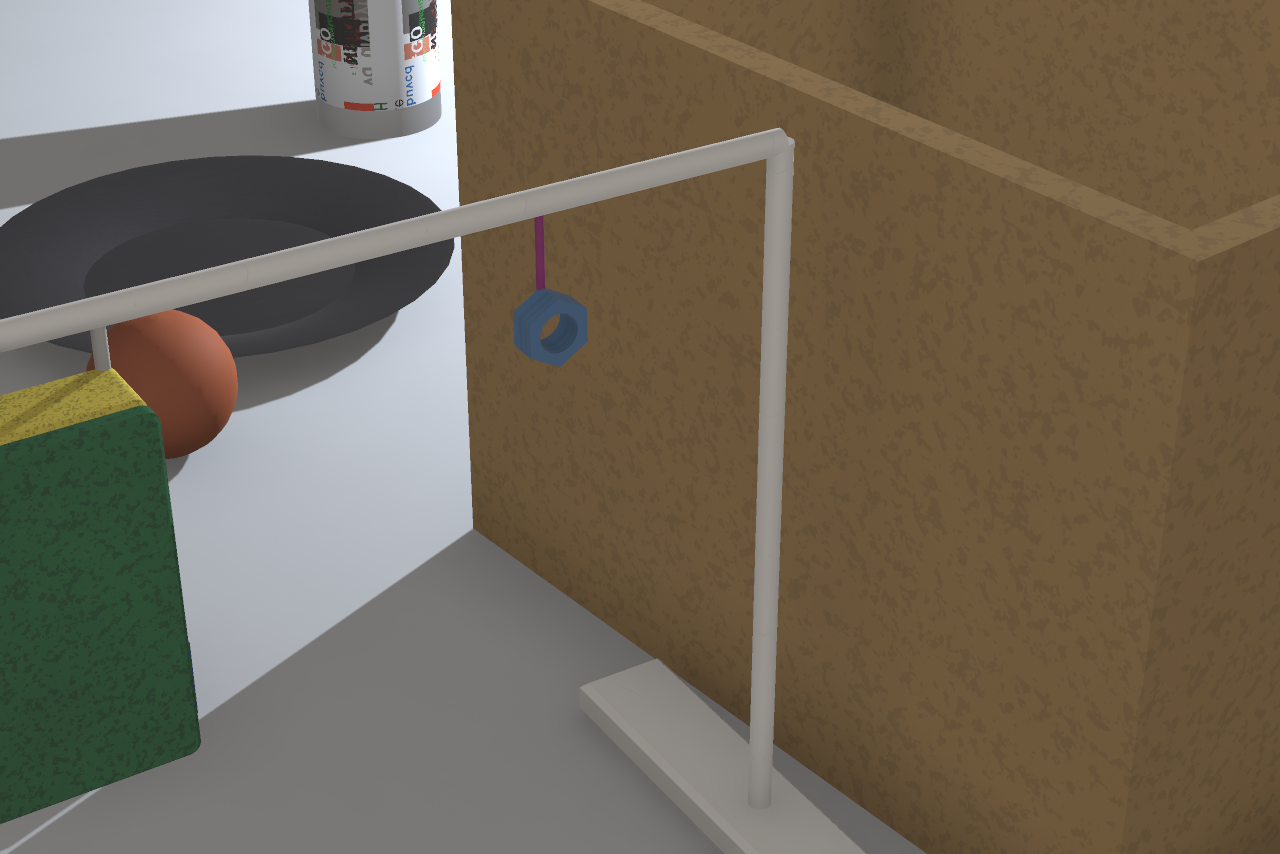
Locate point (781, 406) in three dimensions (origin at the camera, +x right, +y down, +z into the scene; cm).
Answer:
(3.8, -0.5, 61.9)

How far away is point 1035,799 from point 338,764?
220 millimetres

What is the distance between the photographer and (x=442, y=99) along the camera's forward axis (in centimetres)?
120.4

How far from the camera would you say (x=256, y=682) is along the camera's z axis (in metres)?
0.761

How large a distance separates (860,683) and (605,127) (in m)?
0.183

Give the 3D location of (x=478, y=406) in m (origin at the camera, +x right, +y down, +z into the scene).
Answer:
(-0.057, -0.007, 0.812)

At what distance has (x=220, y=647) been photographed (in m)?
0.779

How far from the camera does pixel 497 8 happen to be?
2.376 ft

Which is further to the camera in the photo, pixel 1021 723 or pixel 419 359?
pixel 419 359

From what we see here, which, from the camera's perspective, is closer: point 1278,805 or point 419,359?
point 1278,805

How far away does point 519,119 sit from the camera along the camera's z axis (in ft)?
2.409

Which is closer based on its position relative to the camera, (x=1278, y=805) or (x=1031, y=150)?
(x=1278, y=805)

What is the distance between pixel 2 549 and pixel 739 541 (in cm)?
28.1

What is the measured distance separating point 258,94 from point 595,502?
1.690ft

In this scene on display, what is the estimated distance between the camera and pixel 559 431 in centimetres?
77.5

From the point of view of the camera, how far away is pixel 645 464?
0.740 metres

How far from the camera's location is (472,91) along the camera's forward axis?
751 millimetres
